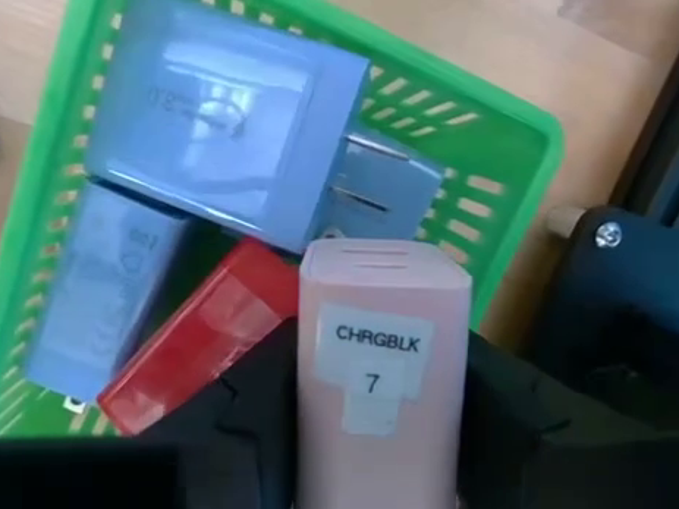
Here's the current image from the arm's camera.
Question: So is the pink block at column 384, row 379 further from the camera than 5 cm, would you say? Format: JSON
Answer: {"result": true}

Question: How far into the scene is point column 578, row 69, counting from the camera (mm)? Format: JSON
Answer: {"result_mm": 174}

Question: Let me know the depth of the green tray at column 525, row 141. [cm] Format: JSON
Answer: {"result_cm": 11.8}

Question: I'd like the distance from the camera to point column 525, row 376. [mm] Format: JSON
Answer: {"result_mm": 75}

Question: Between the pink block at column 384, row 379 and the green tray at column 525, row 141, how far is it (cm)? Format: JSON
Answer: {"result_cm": 7.6}

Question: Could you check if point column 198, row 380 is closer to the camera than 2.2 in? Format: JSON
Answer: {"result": false}

